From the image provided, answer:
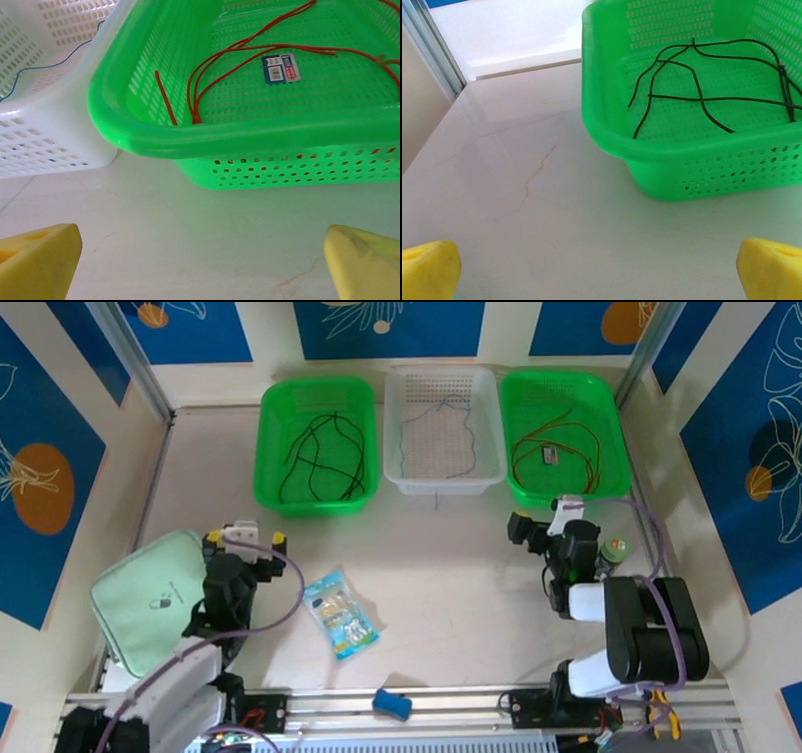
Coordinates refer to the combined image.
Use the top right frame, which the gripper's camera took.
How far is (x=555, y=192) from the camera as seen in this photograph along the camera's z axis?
0.283m

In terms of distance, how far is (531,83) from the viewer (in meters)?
0.478

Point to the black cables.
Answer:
(705,88)

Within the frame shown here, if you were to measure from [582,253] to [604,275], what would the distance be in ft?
0.087

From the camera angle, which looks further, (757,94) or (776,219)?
(757,94)

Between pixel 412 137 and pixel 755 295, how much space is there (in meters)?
0.513

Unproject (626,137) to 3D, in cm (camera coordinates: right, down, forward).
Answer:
(1.6, -0.8, 18.2)

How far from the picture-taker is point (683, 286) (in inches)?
7.79

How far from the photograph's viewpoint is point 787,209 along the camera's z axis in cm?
22.8

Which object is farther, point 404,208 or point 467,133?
point 467,133

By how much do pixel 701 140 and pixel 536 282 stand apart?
165 millimetres

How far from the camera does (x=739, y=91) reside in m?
0.348

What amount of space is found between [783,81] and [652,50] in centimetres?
20.2

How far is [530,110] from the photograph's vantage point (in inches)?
16.20

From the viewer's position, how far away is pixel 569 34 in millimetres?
511

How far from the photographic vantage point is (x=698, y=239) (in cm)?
22.2

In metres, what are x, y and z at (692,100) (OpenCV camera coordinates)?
(0.113, -0.062, 0.347)
